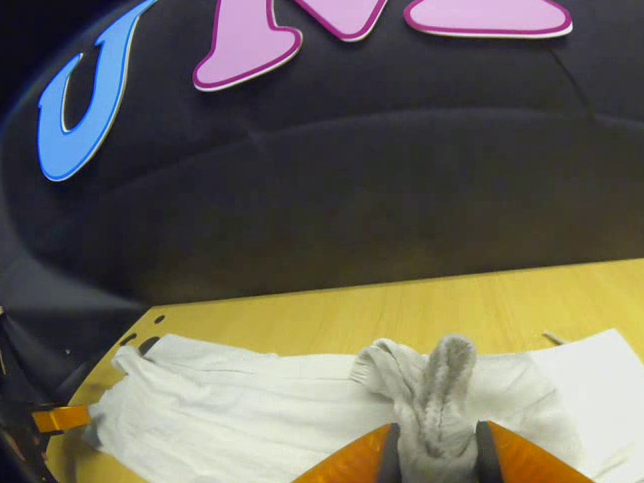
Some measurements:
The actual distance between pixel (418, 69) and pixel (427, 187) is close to fourteen centimetres.
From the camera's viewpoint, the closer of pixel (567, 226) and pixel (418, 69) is pixel (418, 69).
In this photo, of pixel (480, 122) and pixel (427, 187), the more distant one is pixel (427, 187).
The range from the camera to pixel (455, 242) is thirty-six centimetres.
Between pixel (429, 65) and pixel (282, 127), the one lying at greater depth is pixel (282, 127).
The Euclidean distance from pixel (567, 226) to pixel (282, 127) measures thirty-five centimetres.
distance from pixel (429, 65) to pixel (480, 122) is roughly eight centimetres
